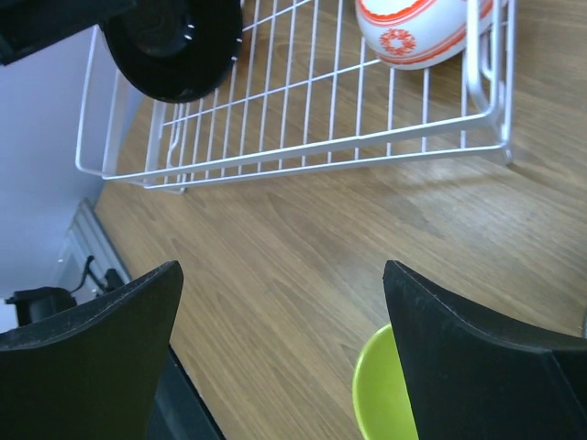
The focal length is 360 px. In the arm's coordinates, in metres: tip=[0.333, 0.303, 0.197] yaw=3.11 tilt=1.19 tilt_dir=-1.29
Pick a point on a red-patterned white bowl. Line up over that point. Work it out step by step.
Red-patterned white bowl: at (413, 34)
Where the gripper would land: (421, 283)
Offset right in the image ≈ 0.035 m, ignoring height (the point only appears left of the landing spot because of the viewpoint)
Offset up in the image ≈ 0.156 m
Image right, in the arm's axes = (cos(yaw), sin(yaw)) = (cos(3.11), sin(3.11)) = (-1.000, 0.032)
Image up, in the arm's axes = (-sin(yaw), cos(yaw)) = (-0.032, -1.000)
Move = offset right × image right + offset up × image up = 0.035 × (-1.000, 0.032) + 0.156 × (-0.032, -1.000) = (-0.040, -0.155) m
New position = tip + move = (0.333, 0.303) + (-0.040, -0.155) = (0.293, 0.148) m
Distance to move = √((-0.040)² + (-0.155)²) = 0.160 m
Already lined up (within 0.02 m)? 0.160 ≥ 0.02, so no
